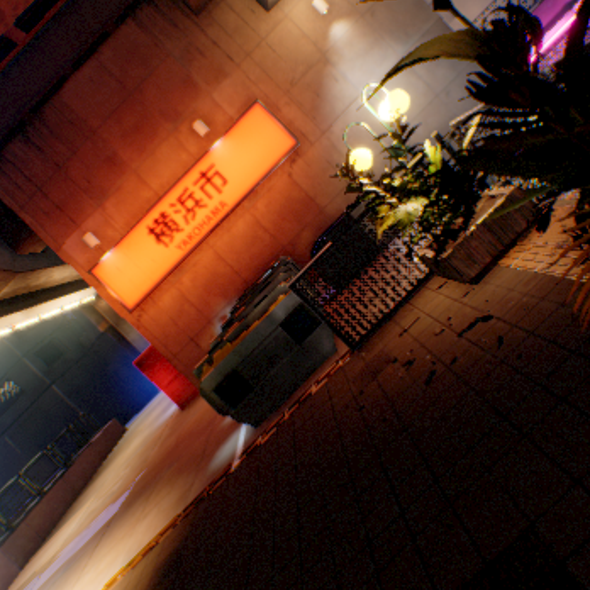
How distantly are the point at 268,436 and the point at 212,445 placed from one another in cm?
257

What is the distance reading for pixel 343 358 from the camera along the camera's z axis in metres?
7.16

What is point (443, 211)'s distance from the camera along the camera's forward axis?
19.6 ft

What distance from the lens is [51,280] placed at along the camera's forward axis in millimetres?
21827

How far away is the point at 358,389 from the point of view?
5.88 m

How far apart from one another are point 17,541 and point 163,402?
25.7 feet

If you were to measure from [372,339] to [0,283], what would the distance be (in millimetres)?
14999

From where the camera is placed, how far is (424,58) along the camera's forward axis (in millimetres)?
2559

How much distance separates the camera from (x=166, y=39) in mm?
14620

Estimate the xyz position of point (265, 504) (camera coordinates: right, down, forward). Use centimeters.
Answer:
(-29, 204, 541)

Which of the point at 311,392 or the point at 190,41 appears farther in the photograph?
the point at 190,41

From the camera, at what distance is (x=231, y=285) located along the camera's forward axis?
15557 mm

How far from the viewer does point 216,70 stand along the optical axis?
48.4 ft

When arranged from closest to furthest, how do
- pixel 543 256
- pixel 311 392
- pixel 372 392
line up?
1. pixel 543 256
2. pixel 372 392
3. pixel 311 392

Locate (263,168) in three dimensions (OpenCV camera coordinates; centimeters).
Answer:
(-88, -355, 1496)

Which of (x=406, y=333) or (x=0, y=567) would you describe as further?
(x=0, y=567)

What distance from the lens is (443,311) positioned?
18.7ft

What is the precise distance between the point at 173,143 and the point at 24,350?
1266 inches

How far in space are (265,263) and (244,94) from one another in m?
4.77

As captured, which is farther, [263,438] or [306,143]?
[306,143]

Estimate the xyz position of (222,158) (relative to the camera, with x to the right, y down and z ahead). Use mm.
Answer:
(-2005, -3821, 14891)

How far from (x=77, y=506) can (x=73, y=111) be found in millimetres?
12780

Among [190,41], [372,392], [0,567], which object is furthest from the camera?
[0,567]
